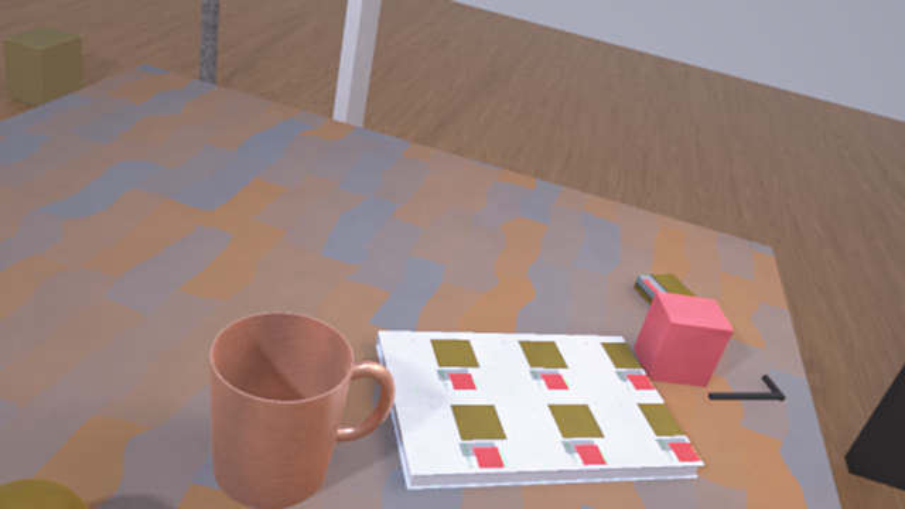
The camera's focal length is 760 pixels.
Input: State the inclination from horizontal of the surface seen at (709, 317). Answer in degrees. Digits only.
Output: 0
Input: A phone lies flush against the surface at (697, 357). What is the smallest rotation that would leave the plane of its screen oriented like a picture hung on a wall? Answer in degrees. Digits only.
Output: 0
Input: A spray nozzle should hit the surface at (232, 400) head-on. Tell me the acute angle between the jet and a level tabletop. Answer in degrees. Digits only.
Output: 2
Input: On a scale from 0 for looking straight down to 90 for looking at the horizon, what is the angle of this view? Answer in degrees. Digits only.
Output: 60
